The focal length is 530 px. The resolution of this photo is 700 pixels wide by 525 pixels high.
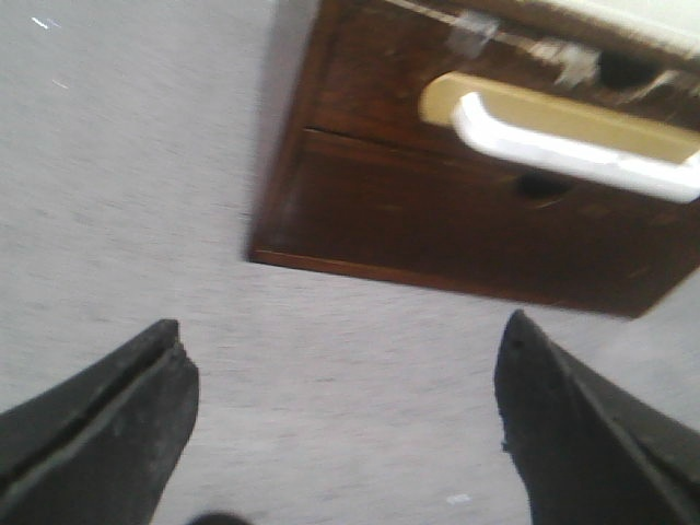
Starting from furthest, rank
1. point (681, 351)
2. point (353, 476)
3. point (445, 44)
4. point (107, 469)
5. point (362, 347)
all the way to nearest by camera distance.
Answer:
1. point (681, 351)
2. point (362, 347)
3. point (353, 476)
4. point (445, 44)
5. point (107, 469)

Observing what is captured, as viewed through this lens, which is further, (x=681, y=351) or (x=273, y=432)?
(x=681, y=351)

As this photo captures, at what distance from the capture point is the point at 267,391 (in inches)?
12.16

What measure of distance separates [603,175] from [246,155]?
274mm

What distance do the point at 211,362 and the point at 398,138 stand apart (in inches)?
6.61

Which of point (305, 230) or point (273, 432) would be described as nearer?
point (273, 432)

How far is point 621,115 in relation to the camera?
0.309 metres

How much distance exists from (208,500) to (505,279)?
10.02 inches

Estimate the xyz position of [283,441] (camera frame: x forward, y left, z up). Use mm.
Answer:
(292, 36, -110)

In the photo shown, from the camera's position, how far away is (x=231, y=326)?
0.330 metres

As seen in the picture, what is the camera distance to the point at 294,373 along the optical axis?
1.057 feet

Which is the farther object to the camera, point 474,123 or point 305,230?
point 305,230

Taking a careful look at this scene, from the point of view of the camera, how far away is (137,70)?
1.598 ft

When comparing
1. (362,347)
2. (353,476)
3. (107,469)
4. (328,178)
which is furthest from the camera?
(362,347)

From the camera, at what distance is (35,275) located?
31.3 centimetres

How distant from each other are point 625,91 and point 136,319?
305 mm

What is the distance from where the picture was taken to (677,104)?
0.307 metres

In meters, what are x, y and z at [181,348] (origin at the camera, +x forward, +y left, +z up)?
(0.100, 0.032, -0.021)

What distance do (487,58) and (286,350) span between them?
203mm

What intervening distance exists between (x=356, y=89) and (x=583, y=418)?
23.0cm

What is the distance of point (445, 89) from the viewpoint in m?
0.285

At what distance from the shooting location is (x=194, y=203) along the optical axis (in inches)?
15.44

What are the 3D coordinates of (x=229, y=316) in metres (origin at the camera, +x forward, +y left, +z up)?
(0.335, 0.076, -0.049)
